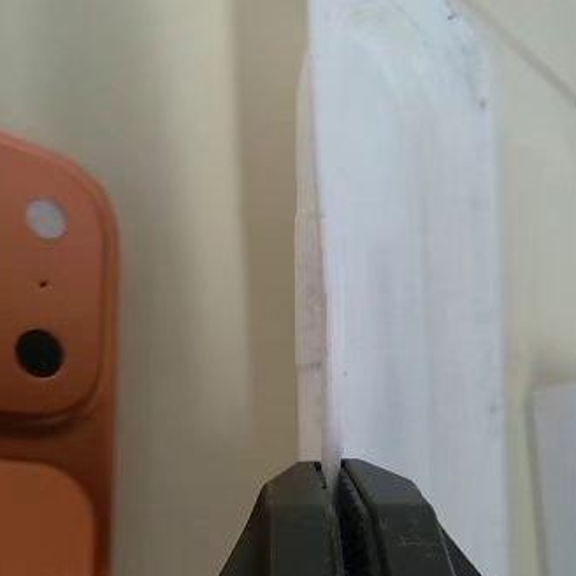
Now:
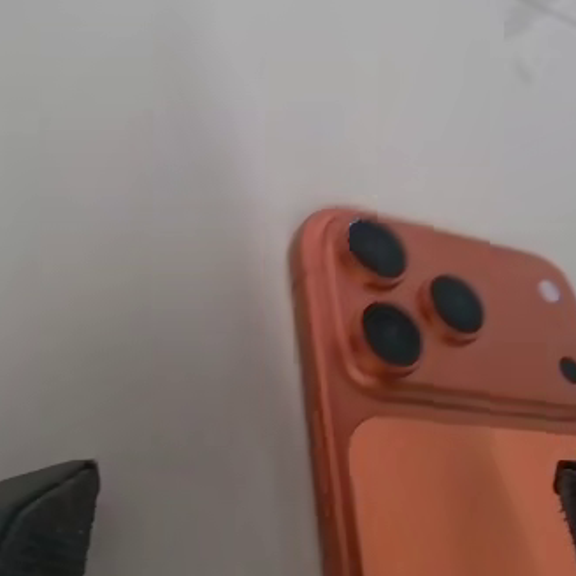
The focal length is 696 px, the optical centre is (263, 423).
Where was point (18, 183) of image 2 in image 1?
out of view
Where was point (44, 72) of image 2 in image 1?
out of view
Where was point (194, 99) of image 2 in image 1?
out of view
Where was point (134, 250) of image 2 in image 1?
out of view
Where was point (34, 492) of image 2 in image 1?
on the gripper
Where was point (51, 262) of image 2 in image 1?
out of view
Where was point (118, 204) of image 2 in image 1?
out of view
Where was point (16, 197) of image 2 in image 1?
out of view
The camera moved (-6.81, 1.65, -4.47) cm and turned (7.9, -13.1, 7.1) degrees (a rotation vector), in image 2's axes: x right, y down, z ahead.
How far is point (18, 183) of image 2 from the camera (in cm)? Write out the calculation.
Same point in image 1: out of view, so can't triangulate
Depth by eye: about 12.3 cm
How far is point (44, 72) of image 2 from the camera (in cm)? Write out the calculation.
Same point in image 1: out of view, so can't triangulate
Depth by eye: about 13.4 cm
